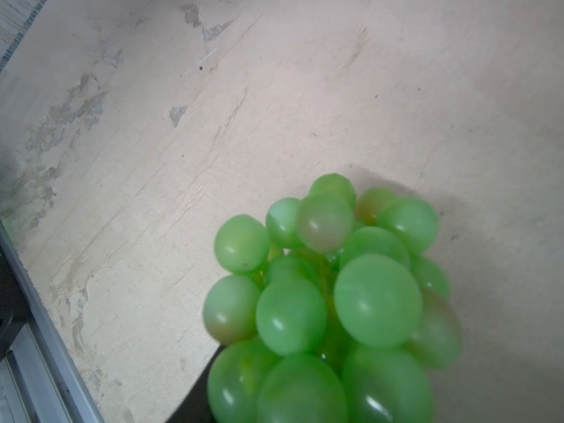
How far from the camera would you say the spot at column 521, row 353 is (cm)?

roughly 8.5 cm

Looking at this photo, what's the depth of the spot at column 132, row 227 (cm)?

roughly 17.8 cm

How far off is the spot at column 77, row 372 from whoever took this picture (cm)?

roughly 16.7 cm

How far is the spot at column 60, row 80 from where the picture was taken (cm)?

roughly 27.7 cm

What's the spatial distance between the spot at column 43, row 400 and the spot at column 132, row 227 (cm)?

roughly 12.7 cm

Depth to the spot at column 43, row 400, please. (in cm)

roughly 17.3 cm

